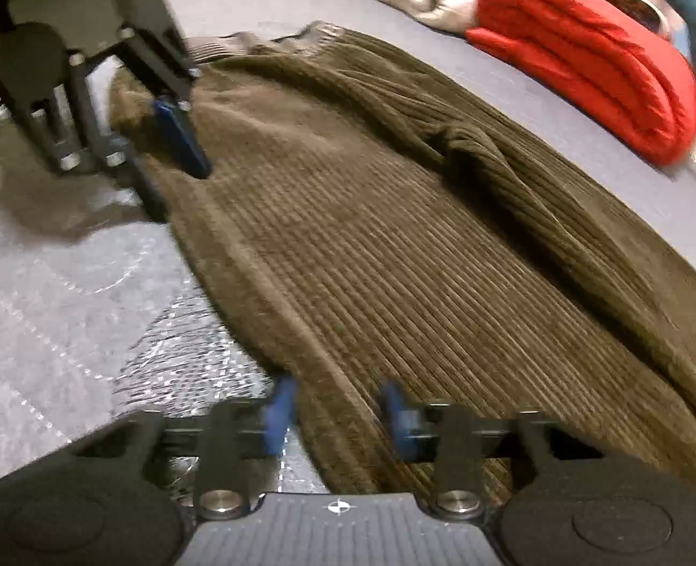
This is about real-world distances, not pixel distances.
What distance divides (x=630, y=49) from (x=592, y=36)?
86 millimetres

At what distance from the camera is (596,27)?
0.551 meters

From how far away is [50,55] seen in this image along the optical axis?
0.495 feet

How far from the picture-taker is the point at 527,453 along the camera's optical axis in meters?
0.070

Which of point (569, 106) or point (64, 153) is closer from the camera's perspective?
point (64, 153)

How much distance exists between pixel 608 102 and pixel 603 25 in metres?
0.165

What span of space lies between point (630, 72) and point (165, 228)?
0.813 m

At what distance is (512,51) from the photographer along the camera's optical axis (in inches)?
30.05

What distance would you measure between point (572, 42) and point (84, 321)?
0.918 m

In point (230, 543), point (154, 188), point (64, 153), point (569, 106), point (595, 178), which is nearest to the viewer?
point (230, 543)

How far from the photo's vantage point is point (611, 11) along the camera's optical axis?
1.827 feet

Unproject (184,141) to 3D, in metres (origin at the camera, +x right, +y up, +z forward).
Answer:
(-0.107, 0.093, 0.235)

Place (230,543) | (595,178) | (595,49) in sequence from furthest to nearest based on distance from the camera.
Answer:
1. (595,49)
2. (595,178)
3. (230,543)

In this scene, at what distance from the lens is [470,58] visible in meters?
0.740

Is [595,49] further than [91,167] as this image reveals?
Yes

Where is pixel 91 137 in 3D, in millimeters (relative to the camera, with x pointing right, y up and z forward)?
(-145, 84, 182)

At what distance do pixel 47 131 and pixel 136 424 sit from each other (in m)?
0.182

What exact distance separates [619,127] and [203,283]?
0.821m

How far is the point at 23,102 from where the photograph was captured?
145 mm

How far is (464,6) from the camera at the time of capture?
0.798m

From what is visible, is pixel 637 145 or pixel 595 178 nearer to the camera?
pixel 595 178

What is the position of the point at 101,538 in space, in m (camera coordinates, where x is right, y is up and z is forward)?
(-0.036, -0.037, 0.041)

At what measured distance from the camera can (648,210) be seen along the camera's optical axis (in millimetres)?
460
